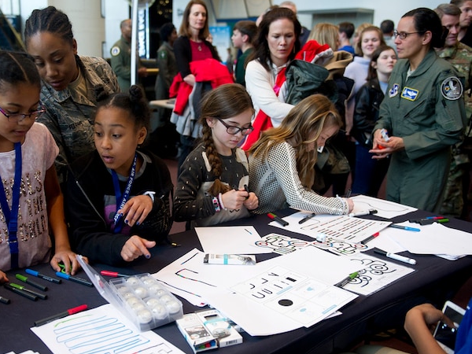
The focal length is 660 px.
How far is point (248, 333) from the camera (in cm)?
148.4
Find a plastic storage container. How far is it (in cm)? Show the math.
Location: (138, 298)
Edges: (78, 257), (180, 317)
Apparent size = √((180 − 78)² + (317 − 257)²) = 118 px
True size ≈ 28.0 cm
Distance = focal length × true size ÷ apparent size = 660 × 28.0 ÷ 118 = 156.6 cm
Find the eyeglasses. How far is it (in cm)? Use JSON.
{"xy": [18, 115], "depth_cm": 170.1}
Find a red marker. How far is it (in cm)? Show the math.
Location: (60, 315)
Edges: (33, 325), (87, 306)
Apparent size = √((87 − 33)² + (325 − 306)²) = 57 px
True size ≈ 13.6 cm
Distance = focal length × true size ÷ apparent size = 660 × 13.6 ÷ 57 = 157.5 cm
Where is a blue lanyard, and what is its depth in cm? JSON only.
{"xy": [2, 192], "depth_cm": 177.3}
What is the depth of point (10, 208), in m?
1.80
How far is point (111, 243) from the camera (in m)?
1.77
